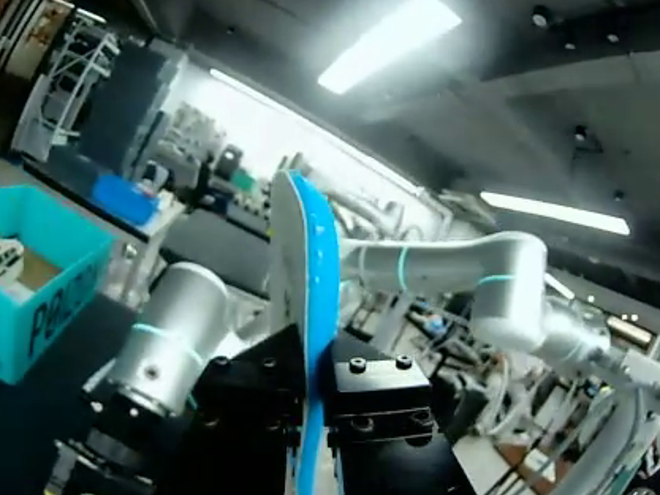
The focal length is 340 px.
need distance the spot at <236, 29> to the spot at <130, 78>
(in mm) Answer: Around 3307 mm.
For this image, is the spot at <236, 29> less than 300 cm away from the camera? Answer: no
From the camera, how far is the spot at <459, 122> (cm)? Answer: 366 cm from the camera.
